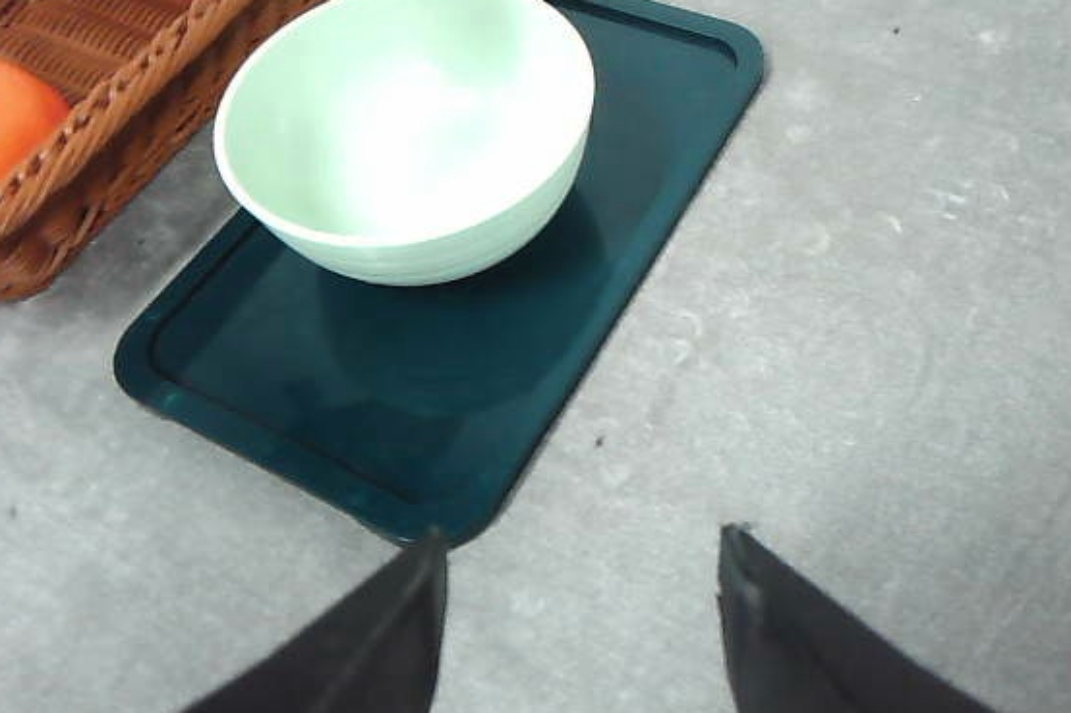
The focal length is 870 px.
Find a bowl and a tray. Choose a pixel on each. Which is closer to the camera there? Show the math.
Bowl: pixel (401, 132), depth: about 35.1 cm
Tray: pixel (405, 402), depth: about 31.1 cm
Compare the depths: 31.1 < 35.1
Answer: tray
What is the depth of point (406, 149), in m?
0.352
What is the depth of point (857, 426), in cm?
29.6
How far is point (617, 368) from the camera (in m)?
0.315
